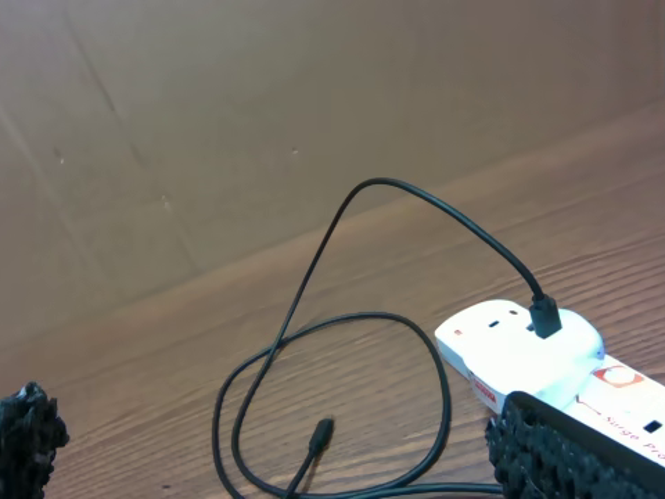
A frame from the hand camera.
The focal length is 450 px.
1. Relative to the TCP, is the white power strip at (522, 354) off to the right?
yes
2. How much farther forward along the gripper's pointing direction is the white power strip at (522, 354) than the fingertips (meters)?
0.127 meters
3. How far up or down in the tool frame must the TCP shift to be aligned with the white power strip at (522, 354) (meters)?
0.083 meters down
